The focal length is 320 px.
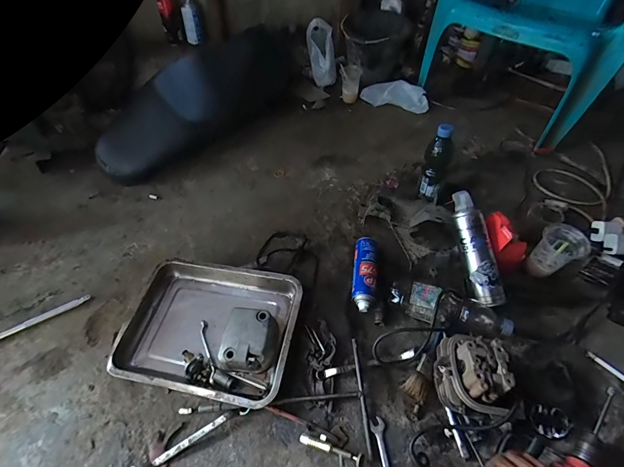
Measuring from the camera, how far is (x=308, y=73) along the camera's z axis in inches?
54.10

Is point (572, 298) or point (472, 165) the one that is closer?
point (572, 298)

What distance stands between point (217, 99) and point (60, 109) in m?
0.468

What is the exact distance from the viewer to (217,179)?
40.67 inches

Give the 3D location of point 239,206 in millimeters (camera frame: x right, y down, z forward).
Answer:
(-209, -78, 928)

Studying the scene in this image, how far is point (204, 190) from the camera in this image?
1.003 metres

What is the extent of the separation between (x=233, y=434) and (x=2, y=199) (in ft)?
3.260

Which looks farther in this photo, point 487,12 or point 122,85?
point 122,85

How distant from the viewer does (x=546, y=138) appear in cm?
106.1

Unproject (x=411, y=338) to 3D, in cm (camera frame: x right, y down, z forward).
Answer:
(20.2, 21.4, 65.9)

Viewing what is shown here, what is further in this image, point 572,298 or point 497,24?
point 497,24

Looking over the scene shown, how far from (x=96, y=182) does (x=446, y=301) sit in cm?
104.5

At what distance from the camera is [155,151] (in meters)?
1.104

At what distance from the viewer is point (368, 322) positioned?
0.684 meters

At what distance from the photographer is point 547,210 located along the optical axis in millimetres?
789

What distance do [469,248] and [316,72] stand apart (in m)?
0.983

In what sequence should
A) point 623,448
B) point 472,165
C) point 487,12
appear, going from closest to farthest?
point 623,448 < point 487,12 < point 472,165

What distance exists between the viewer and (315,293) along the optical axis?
727 mm

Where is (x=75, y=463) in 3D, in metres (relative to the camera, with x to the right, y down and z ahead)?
(-0.403, 0.392, 0.550)

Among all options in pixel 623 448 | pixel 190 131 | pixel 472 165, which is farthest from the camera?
pixel 190 131

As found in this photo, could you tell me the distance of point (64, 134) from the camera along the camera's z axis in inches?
39.57

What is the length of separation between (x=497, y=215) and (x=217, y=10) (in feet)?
4.208

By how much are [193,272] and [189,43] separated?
98.3 centimetres
